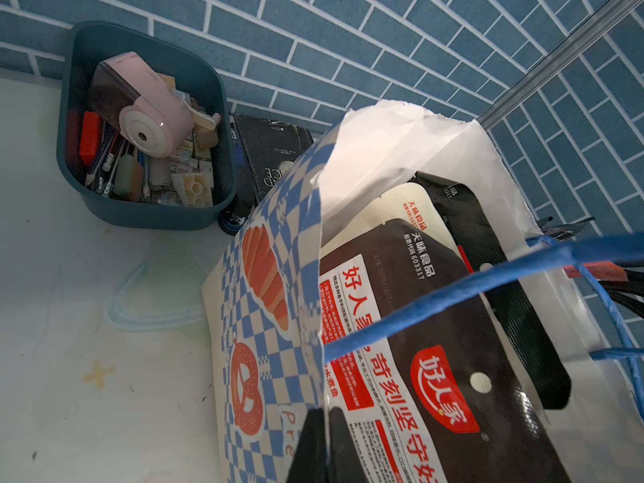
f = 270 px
the spot at [21, 380] z-depth (centimeters)	22.9
Distance (the spot at [365, 71], the spot at [430, 115]) (centimeters)	38.6
the spot at [365, 71] camera distance (centimeters)	50.6
the spot at [206, 177] camera distance (centimeters)	33.7
farther from lens, the spot at [448, 377] or the spot at [203, 135]	spot at [203, 135]
straight-line distance the spot at [206, 177] to the spot at [21, 380] (centimeters)	24.3
the spot at [422, 38] distance to camera (centimeters)	48.4
the spot at [203, 135] to the spot at [422, 38] straight line (centimeters)	40.0
